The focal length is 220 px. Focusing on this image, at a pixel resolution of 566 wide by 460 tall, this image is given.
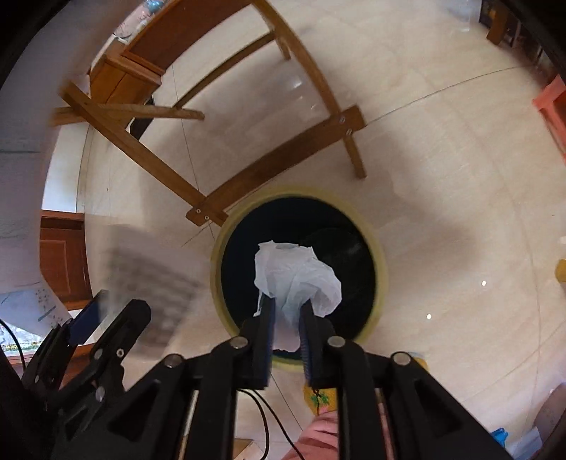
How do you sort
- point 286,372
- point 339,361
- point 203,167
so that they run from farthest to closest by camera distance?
point 203,167 → point 286,372 → point 339,361

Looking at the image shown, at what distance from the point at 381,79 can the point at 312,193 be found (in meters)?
0.48

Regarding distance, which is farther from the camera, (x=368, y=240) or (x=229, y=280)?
(x=229, y=280)

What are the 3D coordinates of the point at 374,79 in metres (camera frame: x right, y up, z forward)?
(0.249, 0.452, 0.428)

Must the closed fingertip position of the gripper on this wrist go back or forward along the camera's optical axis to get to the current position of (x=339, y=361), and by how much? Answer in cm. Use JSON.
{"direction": "back", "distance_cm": 6.1}

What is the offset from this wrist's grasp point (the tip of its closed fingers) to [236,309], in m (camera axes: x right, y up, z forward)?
(-0.073, -0.062, 0.182)

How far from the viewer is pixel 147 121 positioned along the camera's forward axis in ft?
2.86

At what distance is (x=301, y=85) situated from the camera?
1.700 feet

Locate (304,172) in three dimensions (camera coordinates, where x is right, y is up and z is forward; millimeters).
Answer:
(51, 173, 506)

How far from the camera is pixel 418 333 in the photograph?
38.4 centimetres

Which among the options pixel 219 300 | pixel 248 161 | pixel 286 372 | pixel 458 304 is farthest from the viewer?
pixel 248 161

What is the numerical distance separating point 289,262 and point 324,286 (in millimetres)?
23

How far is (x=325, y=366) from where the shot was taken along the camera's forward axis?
0.07m

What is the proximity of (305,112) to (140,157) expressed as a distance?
0.43 metres

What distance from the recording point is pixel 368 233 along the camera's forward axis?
21.9 cm

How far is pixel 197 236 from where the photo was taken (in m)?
0.66

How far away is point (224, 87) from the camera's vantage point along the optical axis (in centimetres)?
64.3

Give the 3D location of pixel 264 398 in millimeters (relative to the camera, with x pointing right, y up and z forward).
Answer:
(-59, -475, 542)

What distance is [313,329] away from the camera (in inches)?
3.63

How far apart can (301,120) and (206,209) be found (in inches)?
13.59

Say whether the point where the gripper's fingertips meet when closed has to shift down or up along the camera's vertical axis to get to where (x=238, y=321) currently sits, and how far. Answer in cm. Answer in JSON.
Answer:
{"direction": "down", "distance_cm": 7.8}

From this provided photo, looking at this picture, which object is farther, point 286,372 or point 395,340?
point 286,372

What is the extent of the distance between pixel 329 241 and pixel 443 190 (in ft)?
0.94

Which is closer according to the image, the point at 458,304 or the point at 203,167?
the point at 458,304

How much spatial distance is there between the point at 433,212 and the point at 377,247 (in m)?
0.29

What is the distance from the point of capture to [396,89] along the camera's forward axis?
404mm

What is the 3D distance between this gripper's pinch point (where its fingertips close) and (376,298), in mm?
131
